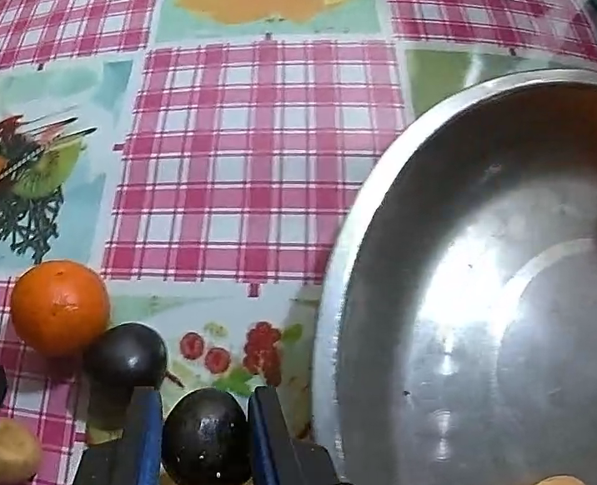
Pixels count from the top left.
### Next: the surface at x=113, y=332 or the surface at x=242, y=237, which is closer to the camera?
the surface at x=113, y=332

### Could you tell me how far apart the surface at x=87, y=99 and the surface at x=567, y=42 really are in cm? A rough figure will do.
about 26 centimeters

### Depth reading at the surface at x=385, y=82 in cm? A rough figure will do.
about 23 centimeters

### Need to know if the surface at x=87, y=99 is further from the camera than the surface at x=27, y=331. (yes/no)
yes

### Please identify which of the surface at x=567, y=42 and the surface at x=16, y=228 is nearest the camera.
the surface at x=16, y=228

### How far would I have to move to get from the surface at x=385, y=82 to the surface at x=242, y=237 in a straight line in cm? A rough figure will do.
about 10 centimeters

